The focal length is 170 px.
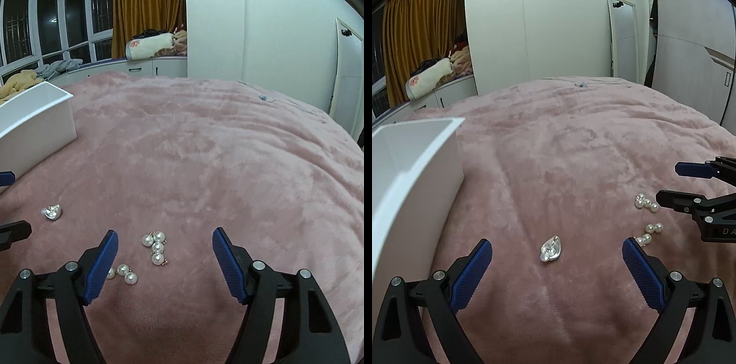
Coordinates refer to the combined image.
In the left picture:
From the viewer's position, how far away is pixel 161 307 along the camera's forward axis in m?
0.119

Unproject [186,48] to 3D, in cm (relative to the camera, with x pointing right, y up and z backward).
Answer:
(7.5, 117.9, -119.0)

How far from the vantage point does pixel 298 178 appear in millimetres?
226

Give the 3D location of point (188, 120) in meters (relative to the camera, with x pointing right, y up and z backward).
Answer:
(0.015, 0.127, -0.340)

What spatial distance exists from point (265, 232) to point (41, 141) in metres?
0.353

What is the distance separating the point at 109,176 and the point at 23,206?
141mm

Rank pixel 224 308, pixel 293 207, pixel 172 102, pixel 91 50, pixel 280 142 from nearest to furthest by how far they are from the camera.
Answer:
pixel 224 308
pixel 293 207
pixel 280 142
pixel 172 102
pixel 91 50

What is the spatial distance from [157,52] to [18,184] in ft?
4.961

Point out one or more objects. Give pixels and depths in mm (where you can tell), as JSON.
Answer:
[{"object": "windows", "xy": [102, 50]}, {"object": "white box", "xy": [18, 134]}, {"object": "small clear trinket", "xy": [263, 96]}, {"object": "silver heart-shaped pendant", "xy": [52, 211], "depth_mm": 167}, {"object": "pink blanket", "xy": [208, 145], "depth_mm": 278}]

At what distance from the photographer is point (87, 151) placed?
0.257 meters

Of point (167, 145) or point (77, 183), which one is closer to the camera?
point (77, 183)

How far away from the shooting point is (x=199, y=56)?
938 mm

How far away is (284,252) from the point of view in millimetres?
149

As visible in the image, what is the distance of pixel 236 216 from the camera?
186 mm

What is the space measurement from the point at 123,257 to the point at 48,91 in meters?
0.384

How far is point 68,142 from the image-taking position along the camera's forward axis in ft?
0.886

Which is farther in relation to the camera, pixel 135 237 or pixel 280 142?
pixel 280 142

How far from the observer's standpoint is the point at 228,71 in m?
0.985
